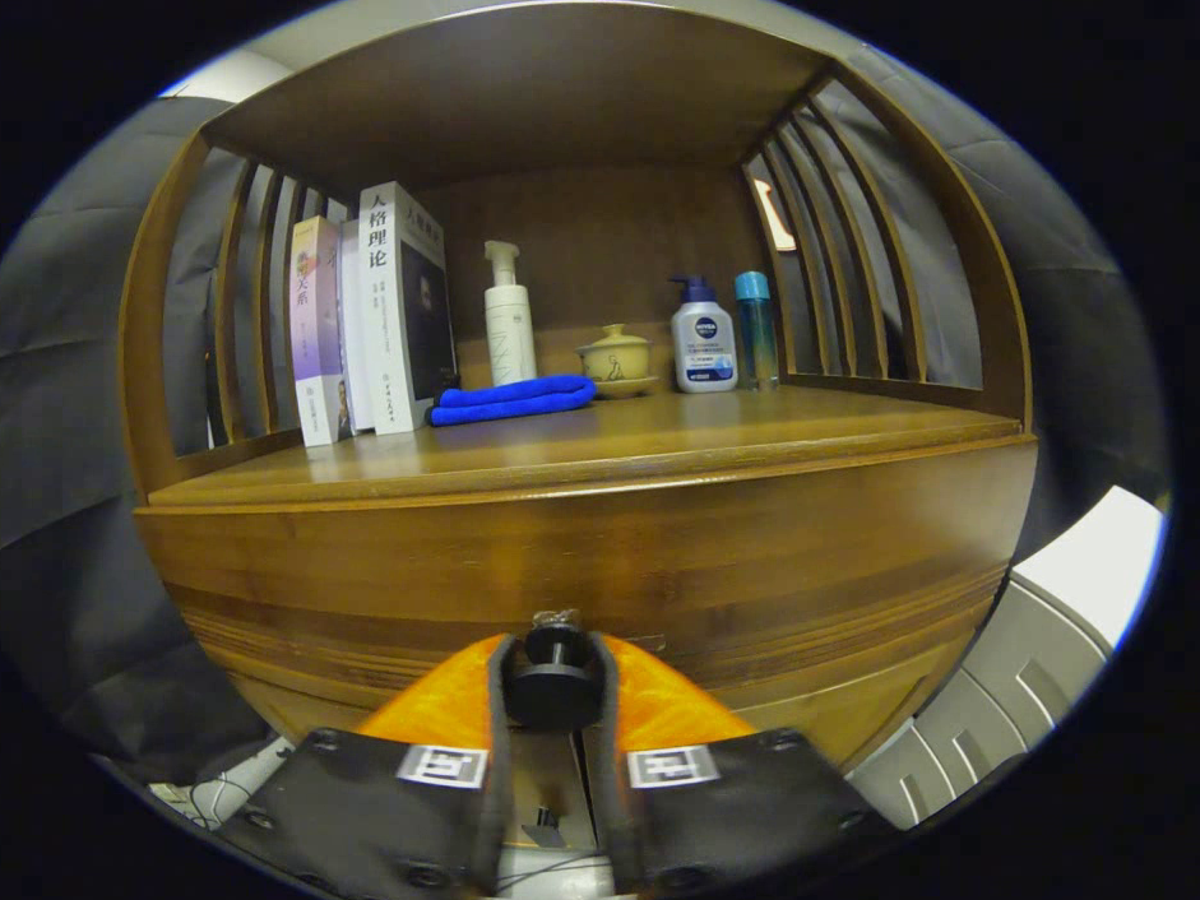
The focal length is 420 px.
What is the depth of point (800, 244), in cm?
32.6
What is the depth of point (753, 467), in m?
0.138
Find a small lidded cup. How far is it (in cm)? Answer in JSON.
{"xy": [614, 357], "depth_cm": 38.0}
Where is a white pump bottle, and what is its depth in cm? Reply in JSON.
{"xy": [510, 316], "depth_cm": 36.4}
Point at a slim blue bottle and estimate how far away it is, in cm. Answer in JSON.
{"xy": [754, 326], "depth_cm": 37.2}
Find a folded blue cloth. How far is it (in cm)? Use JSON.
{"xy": [510, 399], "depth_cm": 33.1}
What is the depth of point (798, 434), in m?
0.153
